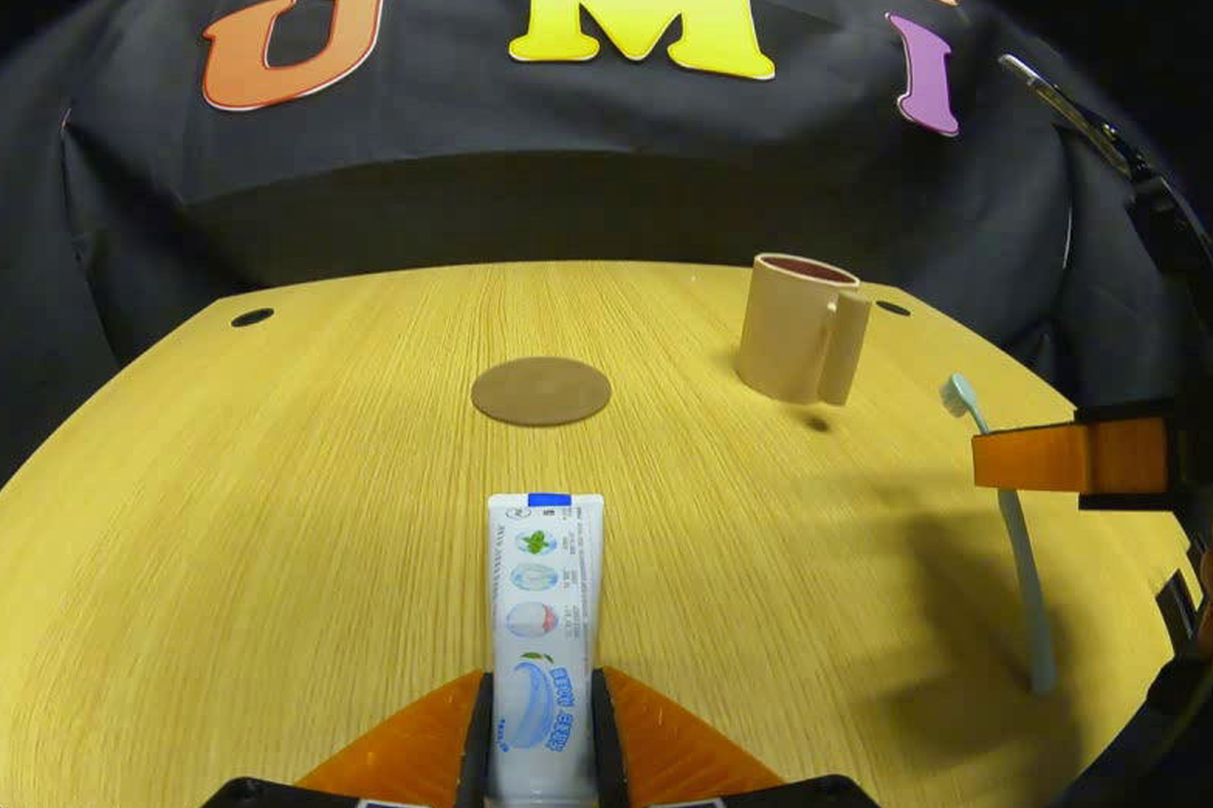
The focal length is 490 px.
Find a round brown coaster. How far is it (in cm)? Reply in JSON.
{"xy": [536, 392], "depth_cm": 29.2}
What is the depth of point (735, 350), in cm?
35.1
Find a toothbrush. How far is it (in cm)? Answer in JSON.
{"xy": [958, 395], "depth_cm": 18.5}
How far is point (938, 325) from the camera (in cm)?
45.4
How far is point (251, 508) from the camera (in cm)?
21.4
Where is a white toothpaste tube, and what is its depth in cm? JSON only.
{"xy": [544, 527], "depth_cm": 16.3}
